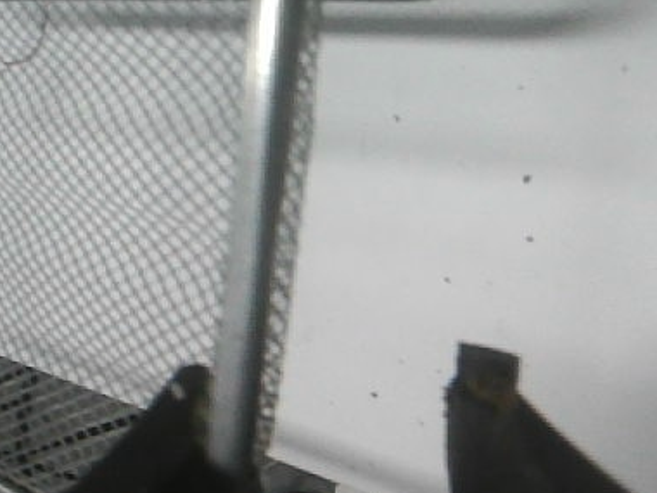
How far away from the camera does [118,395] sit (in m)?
0.290

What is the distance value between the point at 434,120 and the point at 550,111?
0.030 metres

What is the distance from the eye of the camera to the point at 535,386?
8.09 inches

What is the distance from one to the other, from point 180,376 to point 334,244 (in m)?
0.130

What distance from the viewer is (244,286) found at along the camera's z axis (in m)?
0.105

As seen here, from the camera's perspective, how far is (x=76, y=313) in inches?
11.85

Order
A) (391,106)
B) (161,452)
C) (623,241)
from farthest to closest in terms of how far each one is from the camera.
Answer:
(391,106) → (623,241) → (161,452)

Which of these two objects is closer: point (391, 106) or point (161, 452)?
point (161, 452)

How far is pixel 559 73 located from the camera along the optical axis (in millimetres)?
199

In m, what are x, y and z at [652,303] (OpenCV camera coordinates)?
(0.071, 0.012, 0.190)

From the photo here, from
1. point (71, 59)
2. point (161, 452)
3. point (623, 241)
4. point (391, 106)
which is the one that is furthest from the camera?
point (71, 59)

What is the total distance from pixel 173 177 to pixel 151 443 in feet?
0.614

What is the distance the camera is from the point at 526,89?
20.4cm

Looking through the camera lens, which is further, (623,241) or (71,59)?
(71,59)

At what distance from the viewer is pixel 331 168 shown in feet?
0.776

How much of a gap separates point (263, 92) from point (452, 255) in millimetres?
125

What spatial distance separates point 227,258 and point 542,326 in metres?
0.118

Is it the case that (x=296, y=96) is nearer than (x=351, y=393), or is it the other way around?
(x=296, y=96)

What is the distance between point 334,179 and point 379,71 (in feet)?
0.105

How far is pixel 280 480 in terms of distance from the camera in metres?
0.253

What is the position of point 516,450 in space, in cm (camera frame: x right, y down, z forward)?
(1.9, 2.1, 8.9)

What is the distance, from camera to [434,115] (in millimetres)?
218

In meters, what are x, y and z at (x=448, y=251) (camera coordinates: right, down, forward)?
(0.031, 0.001, 0.217)
